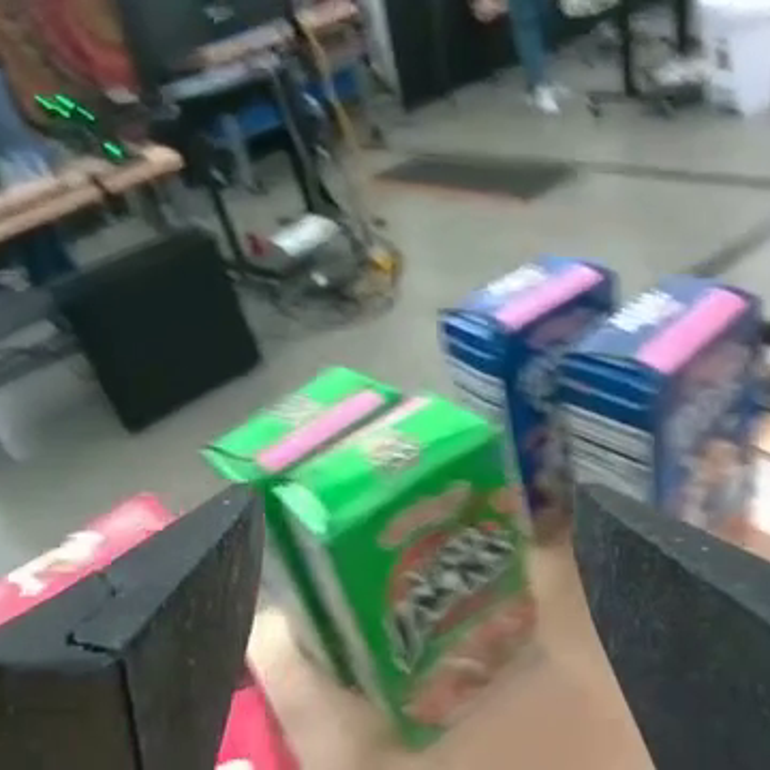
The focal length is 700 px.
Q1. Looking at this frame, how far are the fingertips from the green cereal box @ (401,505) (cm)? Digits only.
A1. 11.7

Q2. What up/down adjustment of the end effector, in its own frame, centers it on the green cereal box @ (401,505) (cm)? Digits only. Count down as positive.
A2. 5.6

